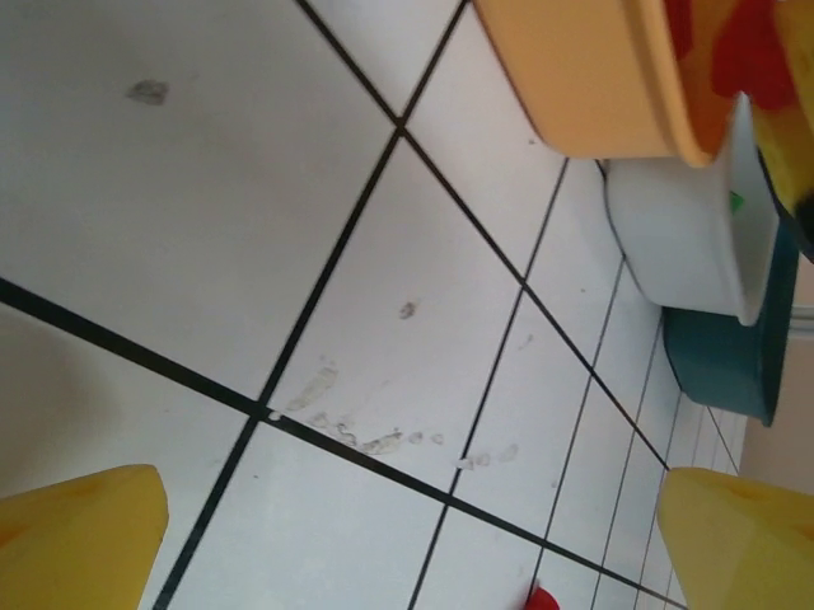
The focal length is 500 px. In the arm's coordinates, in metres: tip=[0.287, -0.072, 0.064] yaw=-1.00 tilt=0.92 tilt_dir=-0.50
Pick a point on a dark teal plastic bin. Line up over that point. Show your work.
Dark teal plastic bin: at (728, 362)
Spot straight below the gripper: (247, 429)
Gap right in the picture ≈ 0.360 m
Gap up in the picture ≈ -0.027 m (measured parallel to the ground, though from here the point appears above the landing spot)
Picture right, in the arm's axes = (cos(yaw), sin(yaw)) = (cos(-1.00), sin(-1.00)) = (0.540, -0.841)
Picture up, in the arm's axes = (-sin(yaw), cos(yaw)) = (0.841, 0.540)
Move = gap right * picture right + gap up * picture up = 0.360 * (0.540, -0.841) + (-0.027) * (0.841, 0.540) = (0.172, -0.317) m
New position = tip + move = (0.287, -0.072) + (0.172, -0.317) = (0.459, -0.389) m
Length of the move = sqrt(0.172^2 + (-0.317)^2) = 0.361 m
Lined up to begin with (within 0.02 m)? 0.361 >= 0.02, so no
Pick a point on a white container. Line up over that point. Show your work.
White container: at (700, 254)
Spot straight below the gripper: (247, 429)
Gap right in the picture ≈ 0.243 m
Gap up in the picture ≈ 0.049 m
Picture right, in the arm's axes = (cos(yaw), sin(yaw)) = (cos(-1.00), sin(-1.00)) = (0.540, -0.841)
Picture up, in the arm's axes = (-sin(yaw), cos(yaw)) = (0.841, 0.540)
Move = gap right * picture right + gap up * picture up = 0.243 * (0.540, -0.841) + 0.049 * (0.841, 0.540) = (0.172, -0.178) m
New position = tip + move = (0.287, -0.072) + (0.172, -0.178) = (0.459, -0.250) m
Length of the move = sqrt(0.172^2 + (-0.178)^2) = 0.248 m
Lined up to begin with (within 0.02 m)? 0.248 >= 0.02, so no
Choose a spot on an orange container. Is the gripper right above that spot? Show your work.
Orange container: at (606, 92)
Spot straight below the gripper: (247, 429)
Gap right in the picture ≈ 0.122 m
Gap up in the picture ≈ 0.107 m
Picture right, in the arm's axes = (cos(yaw), sin(yaw)) = (cos(-1.00), sin(-1.00)) = (0.540, -0.841)
Picture up, in the arm's axes = (-sin(yaw), cos(yaw)) = (0.841, 0.540)
Move = gap right * picture right + gap up * picture up = 0.122 * (0.540, -0.841) + 0.107 * (0.841, 0.540) = (0.156, -0.045) m
New position = tip + move = (0.287, -0.072) + (0.156, -0.045) = (0.443, -0.117) m
Length of the move = sqrt(0.156^2 + (-0.045)^2) = 0.162 m
Lined up (within 0.02 m)? 0.162 >= 0.02, so no
